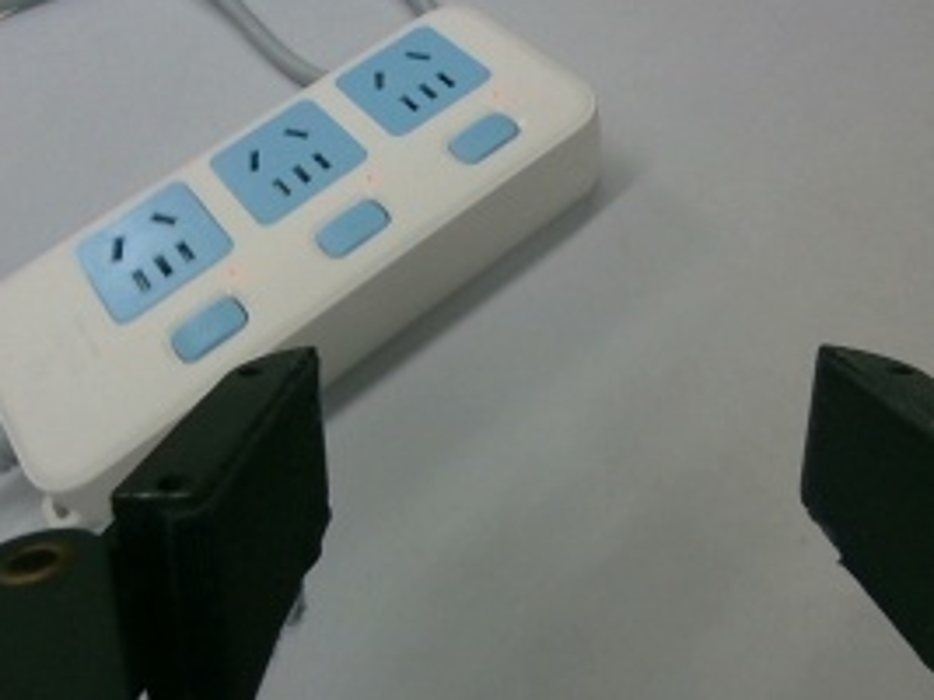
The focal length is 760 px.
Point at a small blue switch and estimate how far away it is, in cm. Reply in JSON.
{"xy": [222, 316], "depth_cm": 18.2}
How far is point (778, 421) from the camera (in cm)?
18.2
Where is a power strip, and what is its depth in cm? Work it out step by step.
Location: (355, 204)
Edges: (8, 428), (572, 75)
Size in the image = √((572 - 8)² + (428 - 75)²) = 665 px
Actual size ≈ 16.5 cm
Distance from the camera = focal length · actual size / size in the image = 760 · 16.5 / 665 = 18.9 cm
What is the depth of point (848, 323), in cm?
19.3
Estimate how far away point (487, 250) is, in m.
0.20
